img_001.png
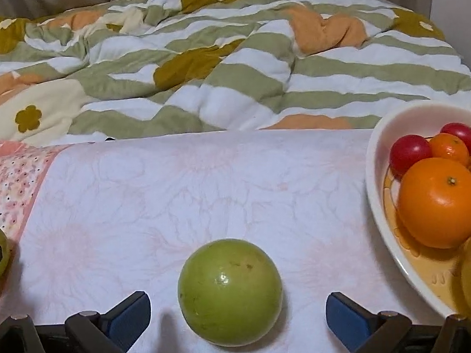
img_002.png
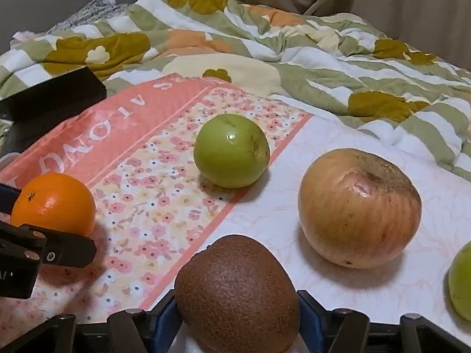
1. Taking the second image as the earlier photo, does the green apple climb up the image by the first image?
no
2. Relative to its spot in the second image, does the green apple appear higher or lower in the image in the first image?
lower
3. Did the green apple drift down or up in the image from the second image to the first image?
down
